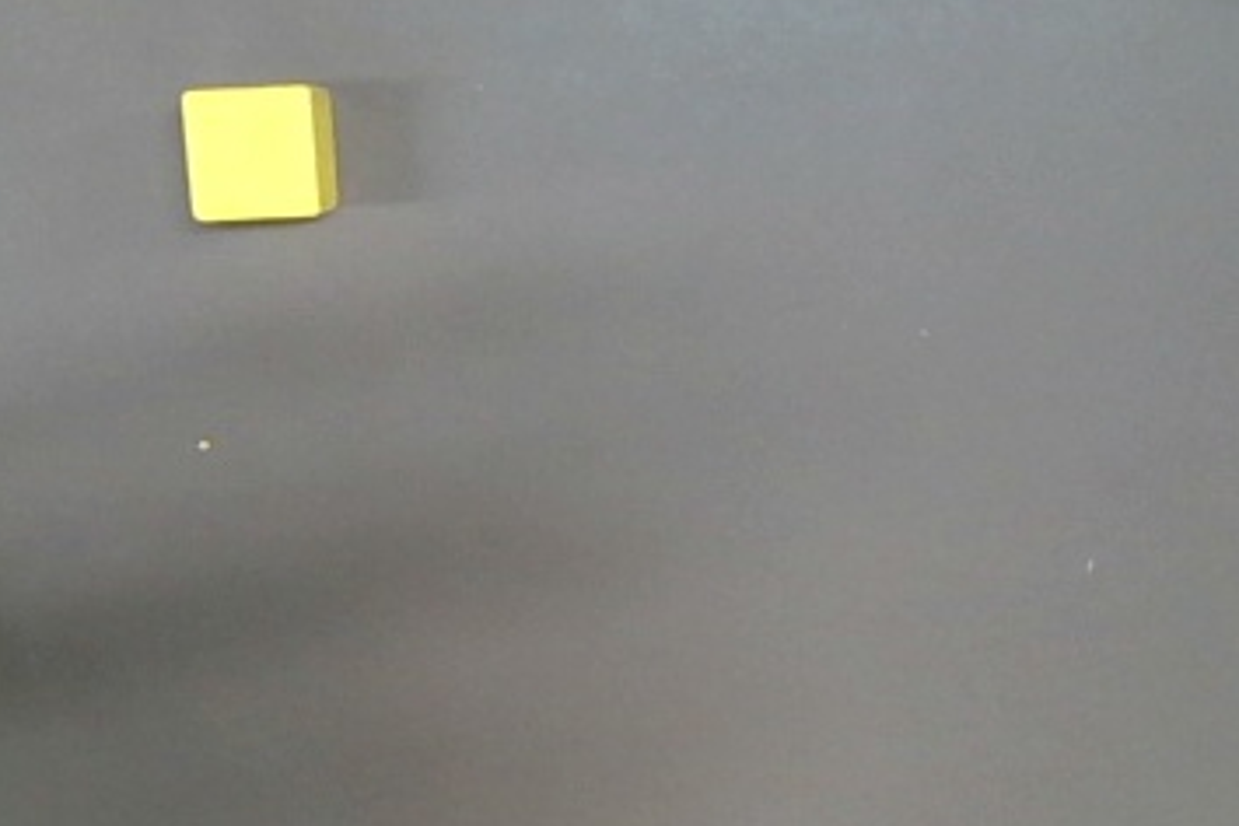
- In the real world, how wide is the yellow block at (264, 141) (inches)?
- 2.2 inches
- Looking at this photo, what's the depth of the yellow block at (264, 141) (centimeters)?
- 50.9 centimeters
